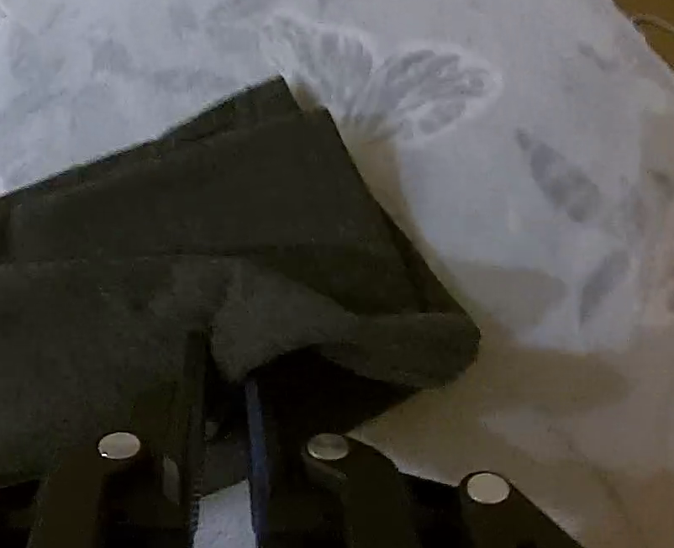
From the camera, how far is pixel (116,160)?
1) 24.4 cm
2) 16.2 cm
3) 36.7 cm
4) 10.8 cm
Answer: 2) 16.2 cm
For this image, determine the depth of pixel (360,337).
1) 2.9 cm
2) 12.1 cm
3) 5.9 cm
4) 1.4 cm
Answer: 2) 12.1 cm
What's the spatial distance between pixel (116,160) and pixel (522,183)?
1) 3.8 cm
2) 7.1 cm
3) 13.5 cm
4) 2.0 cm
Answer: 3) 13.5 cm
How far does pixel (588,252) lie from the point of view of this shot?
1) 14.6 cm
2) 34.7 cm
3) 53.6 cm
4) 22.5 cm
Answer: 1) 14.6 cm
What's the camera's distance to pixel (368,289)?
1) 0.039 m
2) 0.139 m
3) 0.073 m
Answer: 2) 0.139 m
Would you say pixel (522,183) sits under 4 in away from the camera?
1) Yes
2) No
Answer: 2) No
